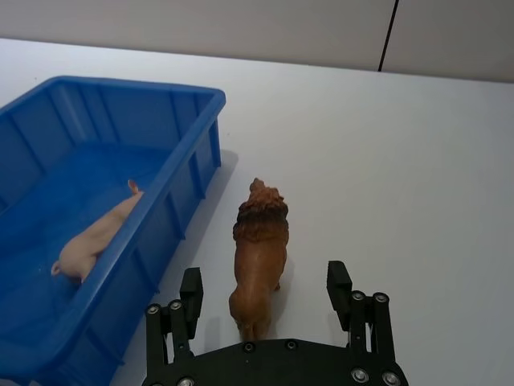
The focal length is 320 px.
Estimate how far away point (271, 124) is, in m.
0.37
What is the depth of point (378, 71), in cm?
48.4
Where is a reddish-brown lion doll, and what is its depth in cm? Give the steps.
Position in the image: (259, 250)
Edge pixels: (234, 258), (286, 261)
Apparent size = sqrt((286 - 234)**2 + (261 - 258)**2) = 52 px
Physical size ~ 3.0 cm
Distance = focal length * physical size / apparent size = 320 * 3.0 / 52 = 18.5 cm
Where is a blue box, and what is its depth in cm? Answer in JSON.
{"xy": [121, 84], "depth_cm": 29.6}
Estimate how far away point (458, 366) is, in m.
0.18
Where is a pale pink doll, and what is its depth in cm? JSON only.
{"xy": [100, 236], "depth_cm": 21.4}
